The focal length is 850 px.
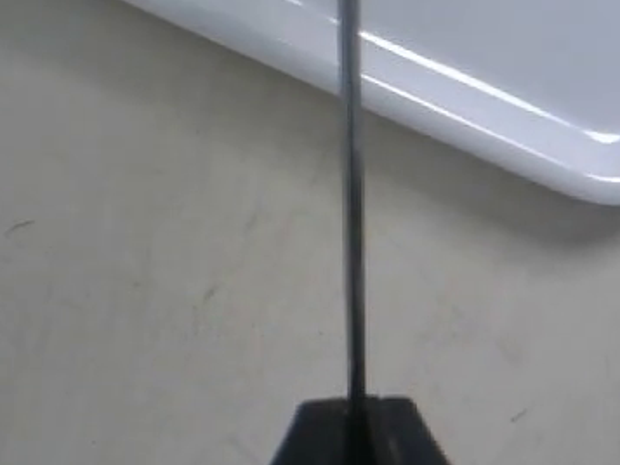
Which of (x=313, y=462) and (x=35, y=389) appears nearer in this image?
(x=313, y=462)

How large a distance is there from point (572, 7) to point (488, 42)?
2.2 cm

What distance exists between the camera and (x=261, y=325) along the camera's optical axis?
0.208 metres

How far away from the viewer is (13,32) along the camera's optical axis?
0.651 feet

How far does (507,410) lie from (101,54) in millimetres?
132

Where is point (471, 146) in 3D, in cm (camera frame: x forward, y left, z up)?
(20.1, -3.8, 2.0)

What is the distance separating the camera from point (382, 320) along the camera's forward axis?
0.691 ft

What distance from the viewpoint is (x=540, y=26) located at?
20.7 centimetres

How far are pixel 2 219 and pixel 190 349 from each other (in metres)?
0.053

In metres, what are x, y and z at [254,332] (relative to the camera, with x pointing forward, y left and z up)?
(0.208, 0.013, -0.024)

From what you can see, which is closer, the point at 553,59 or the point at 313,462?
the point at 313,462

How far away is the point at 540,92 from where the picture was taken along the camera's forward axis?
0.207m

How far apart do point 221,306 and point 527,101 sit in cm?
8.9

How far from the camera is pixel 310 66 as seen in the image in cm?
19.9

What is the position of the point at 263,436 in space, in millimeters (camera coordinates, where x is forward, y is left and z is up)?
(211, 11, -50)

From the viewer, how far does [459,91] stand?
20.2 cm

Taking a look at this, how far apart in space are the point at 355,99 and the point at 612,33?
6.6 centimetres

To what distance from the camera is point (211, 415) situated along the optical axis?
209 millimetres

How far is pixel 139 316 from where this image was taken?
20.6 cm

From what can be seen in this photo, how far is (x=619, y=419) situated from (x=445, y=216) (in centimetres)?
7.0

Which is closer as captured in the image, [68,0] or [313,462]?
[313,462]
